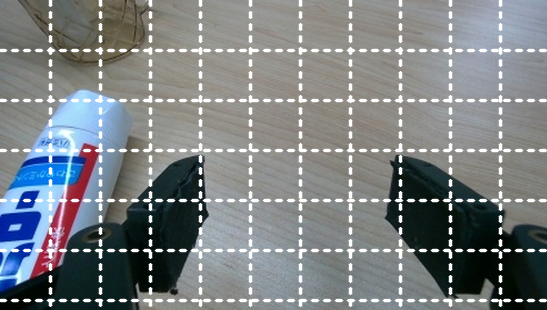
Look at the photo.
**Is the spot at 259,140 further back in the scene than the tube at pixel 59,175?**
Yes.

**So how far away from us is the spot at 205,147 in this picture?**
The camera is 17.7 cm from the spot at 205,147.

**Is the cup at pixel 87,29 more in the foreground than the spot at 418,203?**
No.

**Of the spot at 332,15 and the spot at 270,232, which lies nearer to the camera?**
The closer one is the spot at 270,232.

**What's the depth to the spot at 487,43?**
It's about 24.5 cm away.

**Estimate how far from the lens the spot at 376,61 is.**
Estimated at 22.8 cm.

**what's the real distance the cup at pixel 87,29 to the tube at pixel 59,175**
roughly 13.2 cm

